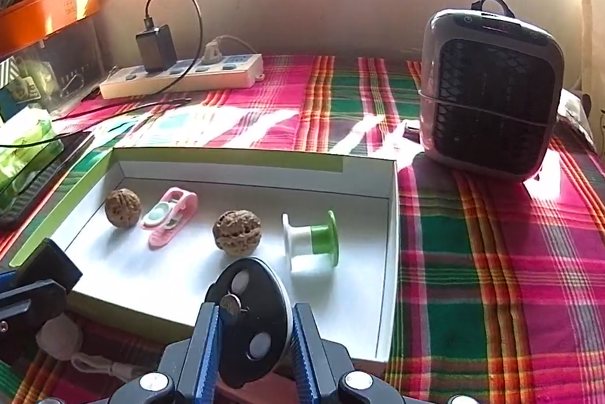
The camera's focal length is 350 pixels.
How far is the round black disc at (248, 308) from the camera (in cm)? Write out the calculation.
Actual span ~ 4.4 cm
Endpoints: (239, 259), (261, 378)
Apparent span = sqrt((261 - 239)**2 + (378 - 259)**2) = 121 px
Depth = focal length * actual span / apparent span = 350 * 4.4 / 121 = 12.7 cm
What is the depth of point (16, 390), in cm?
17.4
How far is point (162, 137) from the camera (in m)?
0.368
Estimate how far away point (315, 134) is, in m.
0.328
